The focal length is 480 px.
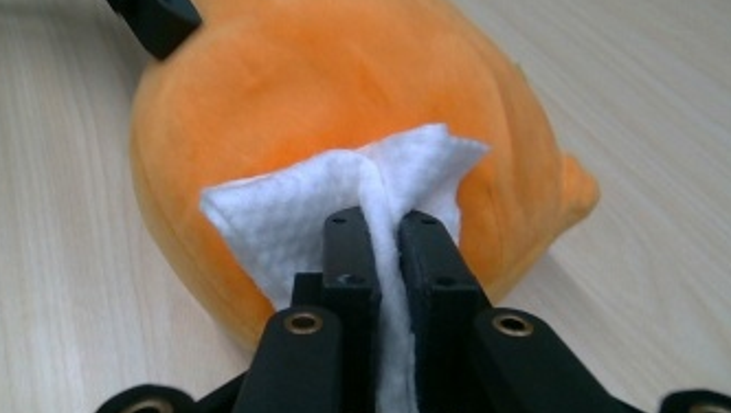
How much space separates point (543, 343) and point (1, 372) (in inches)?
6.54

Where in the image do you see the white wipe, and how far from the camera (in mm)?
[330, 185], 99 mm

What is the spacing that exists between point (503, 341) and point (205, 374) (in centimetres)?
11.9

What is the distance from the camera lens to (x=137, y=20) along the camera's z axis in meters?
0.128

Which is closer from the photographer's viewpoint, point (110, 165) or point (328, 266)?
point (328, 266)

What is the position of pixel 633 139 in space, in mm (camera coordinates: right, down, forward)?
(139, -35, 259)

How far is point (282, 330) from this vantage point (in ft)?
0.223

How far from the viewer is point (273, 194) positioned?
0.305ft

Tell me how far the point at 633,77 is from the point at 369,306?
287 millimetres

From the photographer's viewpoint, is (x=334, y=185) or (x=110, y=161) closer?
(x=334, y=185)

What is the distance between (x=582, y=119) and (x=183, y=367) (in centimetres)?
23.1

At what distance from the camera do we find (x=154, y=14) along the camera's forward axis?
12.5 centimetres

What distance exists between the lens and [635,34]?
33.0 cm

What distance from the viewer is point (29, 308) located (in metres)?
0.159

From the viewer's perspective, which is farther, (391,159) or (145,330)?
(145,330)

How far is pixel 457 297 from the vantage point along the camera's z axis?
0.075 meters

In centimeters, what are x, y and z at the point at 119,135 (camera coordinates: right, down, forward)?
(-11.5, -3.3, 21.5)

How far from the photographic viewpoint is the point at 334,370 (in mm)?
60

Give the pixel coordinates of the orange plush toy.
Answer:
(339, 91)
